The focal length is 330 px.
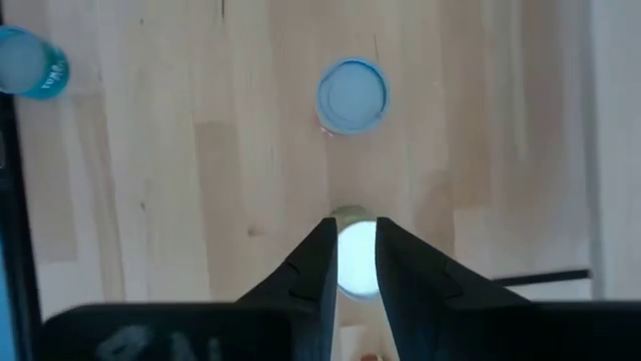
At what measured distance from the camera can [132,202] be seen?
0.35 meters

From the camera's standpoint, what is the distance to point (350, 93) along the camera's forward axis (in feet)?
0.93

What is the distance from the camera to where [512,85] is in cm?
36.9

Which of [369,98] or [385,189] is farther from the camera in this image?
[385,189]

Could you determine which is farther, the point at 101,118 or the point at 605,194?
the point at 605,194

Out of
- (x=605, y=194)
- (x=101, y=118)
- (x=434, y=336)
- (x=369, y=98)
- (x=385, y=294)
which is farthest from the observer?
(x=605, y=194)

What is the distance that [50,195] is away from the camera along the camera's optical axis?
35.1 cm

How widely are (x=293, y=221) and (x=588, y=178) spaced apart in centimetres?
34.9

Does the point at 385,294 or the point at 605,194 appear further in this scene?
the point at 605,194

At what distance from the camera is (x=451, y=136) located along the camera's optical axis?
36.8 cm

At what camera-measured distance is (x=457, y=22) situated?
0.36 metres

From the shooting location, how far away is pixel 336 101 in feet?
0.93

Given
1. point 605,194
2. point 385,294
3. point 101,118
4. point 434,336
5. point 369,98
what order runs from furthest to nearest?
point 605,194
point 101,118
point 369,98
point 385,294
point 434,336

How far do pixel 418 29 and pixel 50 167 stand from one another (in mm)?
435

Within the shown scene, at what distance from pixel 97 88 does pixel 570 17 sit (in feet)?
1.77

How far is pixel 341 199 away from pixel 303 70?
14.9 centimetres

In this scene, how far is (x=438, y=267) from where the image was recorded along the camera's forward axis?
7.0cm

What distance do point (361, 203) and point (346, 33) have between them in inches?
7.48

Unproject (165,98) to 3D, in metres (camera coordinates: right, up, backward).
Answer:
(-0.168, 0.088, -0.353)

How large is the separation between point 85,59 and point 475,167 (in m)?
0.45

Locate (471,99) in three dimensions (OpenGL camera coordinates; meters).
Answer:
(0.174, 0.090, -0.367)

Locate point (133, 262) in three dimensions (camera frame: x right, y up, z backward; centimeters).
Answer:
(-20.6, -9.3, -35.7)

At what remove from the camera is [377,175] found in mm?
366
